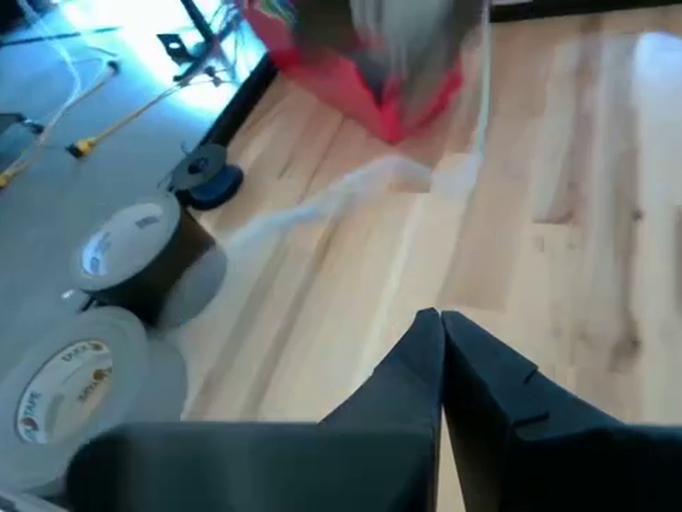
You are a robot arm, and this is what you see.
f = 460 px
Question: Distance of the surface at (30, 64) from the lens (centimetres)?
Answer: approx. 370.2 centimetres

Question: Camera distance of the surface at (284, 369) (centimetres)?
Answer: approx. 36.2 centimetres

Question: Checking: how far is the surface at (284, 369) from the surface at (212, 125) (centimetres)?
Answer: approx. 36.6 centimetres

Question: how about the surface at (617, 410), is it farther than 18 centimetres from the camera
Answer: yes

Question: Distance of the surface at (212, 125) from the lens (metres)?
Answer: approx. 0.600 metres

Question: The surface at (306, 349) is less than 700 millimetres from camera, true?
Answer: yes

